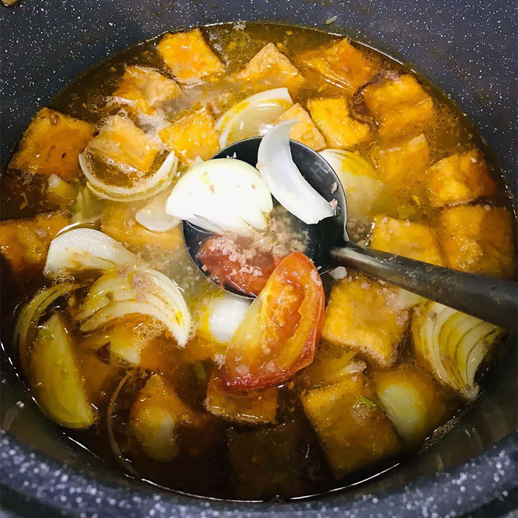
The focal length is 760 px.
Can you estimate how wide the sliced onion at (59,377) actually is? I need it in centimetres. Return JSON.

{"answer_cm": 2.5}

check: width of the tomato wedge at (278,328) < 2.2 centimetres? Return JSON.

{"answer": false}

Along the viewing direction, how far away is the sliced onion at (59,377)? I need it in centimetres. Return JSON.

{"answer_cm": 38.4}

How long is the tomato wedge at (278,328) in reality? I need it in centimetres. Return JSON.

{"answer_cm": 7.3}

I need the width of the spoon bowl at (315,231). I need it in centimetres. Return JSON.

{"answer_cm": 8.9}

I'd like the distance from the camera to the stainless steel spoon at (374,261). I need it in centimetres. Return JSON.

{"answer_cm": 34.8}

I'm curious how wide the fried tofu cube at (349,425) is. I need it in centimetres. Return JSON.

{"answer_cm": 3.6}

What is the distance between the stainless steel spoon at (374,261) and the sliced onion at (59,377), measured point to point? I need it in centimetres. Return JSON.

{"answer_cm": 16.9}

